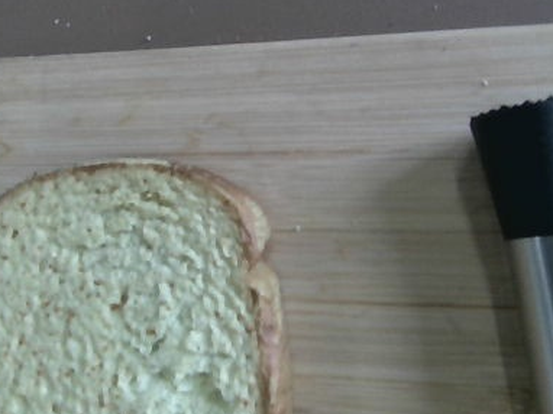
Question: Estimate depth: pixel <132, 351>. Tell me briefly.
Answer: In camera coordinates, pixel <132, 351> has a depth of 0.207 m.

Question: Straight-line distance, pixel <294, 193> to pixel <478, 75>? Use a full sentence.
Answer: The real-world distance between pixel <294, 193> and pixel <478, 75> is approximately 0.069 m.

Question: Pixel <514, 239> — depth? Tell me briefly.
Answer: Pixel <514, 239> lies at roughly 0.187 m from the camera.

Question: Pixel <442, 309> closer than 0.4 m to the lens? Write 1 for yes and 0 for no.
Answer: 1

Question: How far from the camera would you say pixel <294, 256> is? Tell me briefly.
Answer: The depth of pixel <294, 256> is 0.218 m.

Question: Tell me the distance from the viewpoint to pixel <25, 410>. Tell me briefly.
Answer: By my estimate, pixel <25, 410> is 0.213 m from the camera.

